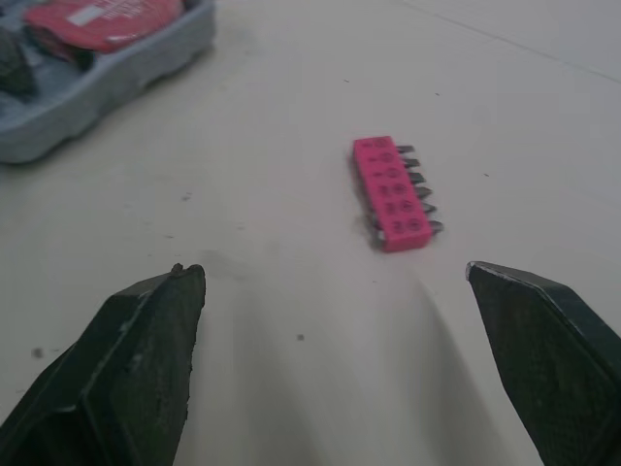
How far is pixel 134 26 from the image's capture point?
15.7 cm

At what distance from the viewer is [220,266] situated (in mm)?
124

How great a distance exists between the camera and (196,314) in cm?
9.7

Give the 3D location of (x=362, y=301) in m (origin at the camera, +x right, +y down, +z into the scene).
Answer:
(0.016, 0.020, 0.120)

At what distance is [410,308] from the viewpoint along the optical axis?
119 mm

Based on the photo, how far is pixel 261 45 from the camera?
0.191 m

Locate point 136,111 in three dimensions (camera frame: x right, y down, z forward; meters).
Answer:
(-0.075, -0.054, 0.164)

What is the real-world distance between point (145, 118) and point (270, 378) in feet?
0.396

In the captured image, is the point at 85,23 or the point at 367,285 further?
the point at 85,23

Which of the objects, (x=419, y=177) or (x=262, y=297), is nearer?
(x=262, y=297)

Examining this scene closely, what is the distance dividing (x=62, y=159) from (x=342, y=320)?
0.125 m

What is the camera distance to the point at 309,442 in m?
0.098

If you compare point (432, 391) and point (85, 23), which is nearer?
point (432, 391)

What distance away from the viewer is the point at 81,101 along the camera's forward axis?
142 millimetres

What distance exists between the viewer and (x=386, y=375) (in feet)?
0.353

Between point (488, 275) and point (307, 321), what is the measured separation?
5.3 centimetres

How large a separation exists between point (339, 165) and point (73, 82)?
4.32 inches

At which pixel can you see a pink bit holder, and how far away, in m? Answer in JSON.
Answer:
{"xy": [394, 193], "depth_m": 0.133}
